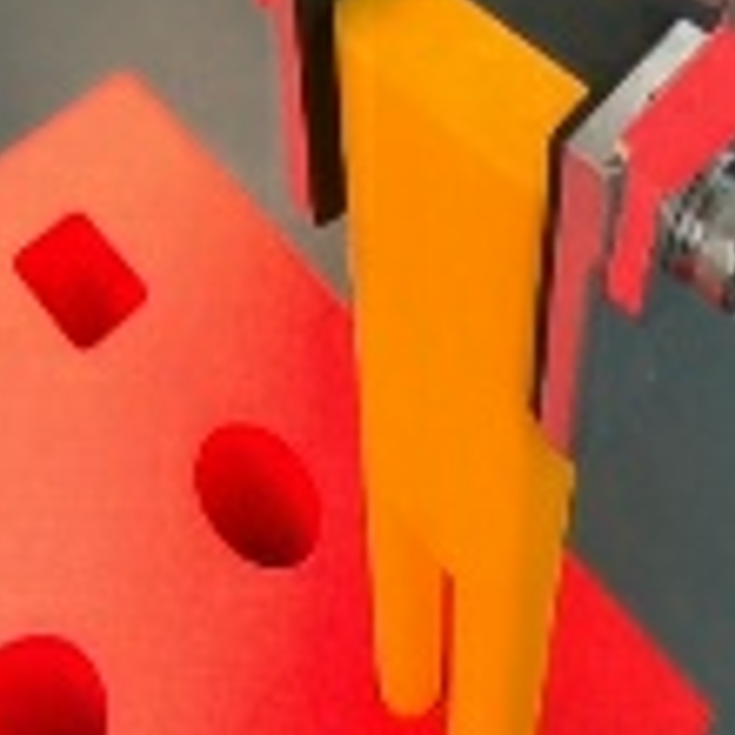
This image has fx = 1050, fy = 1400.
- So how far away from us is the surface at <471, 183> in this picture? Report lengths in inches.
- Its depth is about 5.0 in.
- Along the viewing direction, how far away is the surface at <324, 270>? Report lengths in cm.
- The camera is 36.6 cm from the surface at <324, 270>.
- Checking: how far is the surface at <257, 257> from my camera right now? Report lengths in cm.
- Maybe 30.2 cm.
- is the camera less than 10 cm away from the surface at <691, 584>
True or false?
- false
